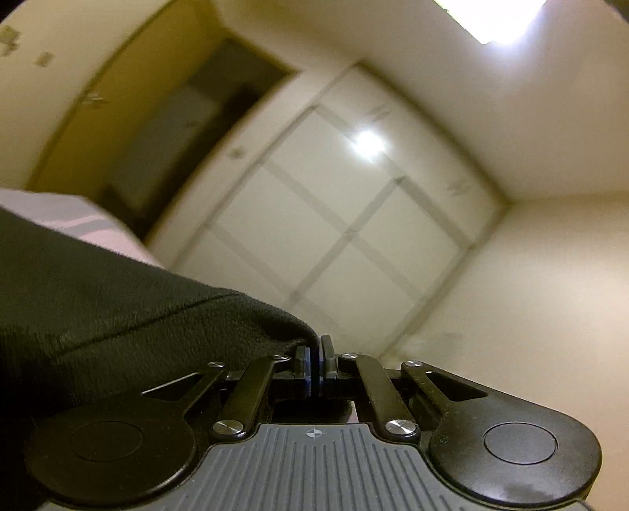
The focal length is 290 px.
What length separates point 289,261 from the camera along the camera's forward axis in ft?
7.764

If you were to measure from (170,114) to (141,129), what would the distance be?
33.4cm

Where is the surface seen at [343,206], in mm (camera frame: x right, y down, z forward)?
(214, -524, 2366)

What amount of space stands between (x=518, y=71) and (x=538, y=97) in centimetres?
21.7

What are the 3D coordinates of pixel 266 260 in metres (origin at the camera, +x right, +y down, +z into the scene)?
(-0.413, -0.072, 2.353)

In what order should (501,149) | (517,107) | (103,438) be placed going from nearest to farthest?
(103,438) < (517,107) < (501,149)

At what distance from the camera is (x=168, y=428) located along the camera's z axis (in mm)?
52

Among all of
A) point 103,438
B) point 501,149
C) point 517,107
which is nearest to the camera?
point 103,438

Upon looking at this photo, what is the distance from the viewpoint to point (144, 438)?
0.047 metres

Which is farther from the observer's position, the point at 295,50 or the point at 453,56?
the point at 295,50

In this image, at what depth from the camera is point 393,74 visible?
216.7 cm

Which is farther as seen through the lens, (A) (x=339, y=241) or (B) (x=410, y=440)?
(A) (x=339, y=241)

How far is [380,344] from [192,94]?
9.966 feet

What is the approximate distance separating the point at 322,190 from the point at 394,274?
0.929 meters

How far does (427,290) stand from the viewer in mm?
2485

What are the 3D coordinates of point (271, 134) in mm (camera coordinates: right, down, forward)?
(-385, -1142, 2257)

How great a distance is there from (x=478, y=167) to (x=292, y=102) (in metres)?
1.860

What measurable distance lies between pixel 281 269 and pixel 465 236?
1708 millimetres

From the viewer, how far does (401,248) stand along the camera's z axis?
2422mm

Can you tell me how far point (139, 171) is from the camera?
2410 mm

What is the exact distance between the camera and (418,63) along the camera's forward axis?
6.077 feet

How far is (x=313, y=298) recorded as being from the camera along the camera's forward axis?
240.5cm
